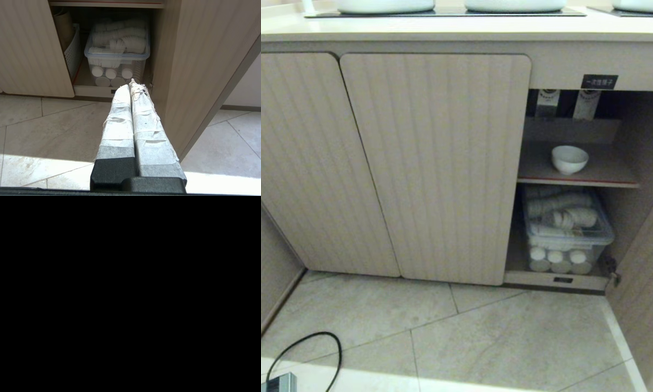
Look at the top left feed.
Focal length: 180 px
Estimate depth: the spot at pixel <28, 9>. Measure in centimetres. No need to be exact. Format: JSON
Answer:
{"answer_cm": 59}
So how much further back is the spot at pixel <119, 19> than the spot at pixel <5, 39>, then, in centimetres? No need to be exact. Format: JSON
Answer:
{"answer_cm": 38}
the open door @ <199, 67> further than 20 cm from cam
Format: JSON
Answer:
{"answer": true}
